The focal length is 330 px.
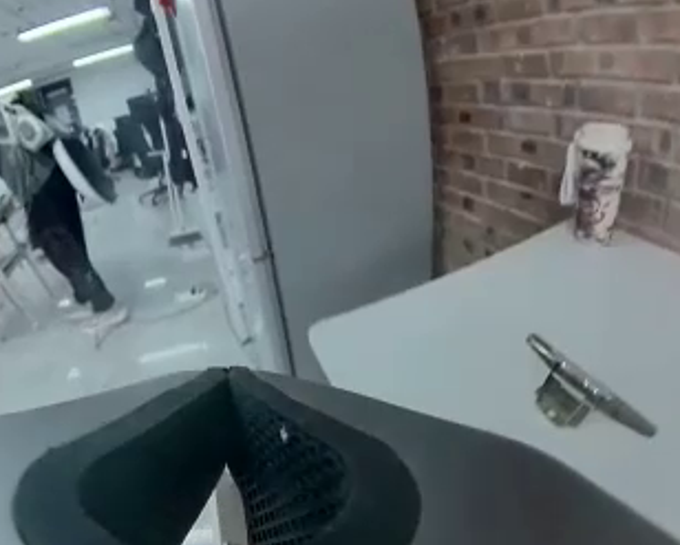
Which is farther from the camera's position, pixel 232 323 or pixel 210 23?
pixel 232 323

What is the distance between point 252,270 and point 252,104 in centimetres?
37.0

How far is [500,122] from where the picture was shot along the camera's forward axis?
721mm

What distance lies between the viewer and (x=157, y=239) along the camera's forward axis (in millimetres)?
2557

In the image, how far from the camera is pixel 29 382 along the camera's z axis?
116.3 centimetres

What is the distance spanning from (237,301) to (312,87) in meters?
1.000

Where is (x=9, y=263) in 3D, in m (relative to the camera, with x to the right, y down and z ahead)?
(-1.976, 0.039, 1.409)

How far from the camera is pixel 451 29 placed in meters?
0.698

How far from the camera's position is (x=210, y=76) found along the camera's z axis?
525 millimetres

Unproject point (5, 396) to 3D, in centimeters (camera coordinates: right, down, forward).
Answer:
(-150.4, 69.8, 106.9)

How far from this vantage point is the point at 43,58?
259.3cm

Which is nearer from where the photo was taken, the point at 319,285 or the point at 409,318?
the point at 409,318

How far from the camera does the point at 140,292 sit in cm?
185.8

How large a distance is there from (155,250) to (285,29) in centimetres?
229.1

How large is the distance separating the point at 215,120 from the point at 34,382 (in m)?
1.587

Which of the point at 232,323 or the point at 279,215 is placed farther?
the point at 232,323

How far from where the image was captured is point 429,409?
0.344 meters

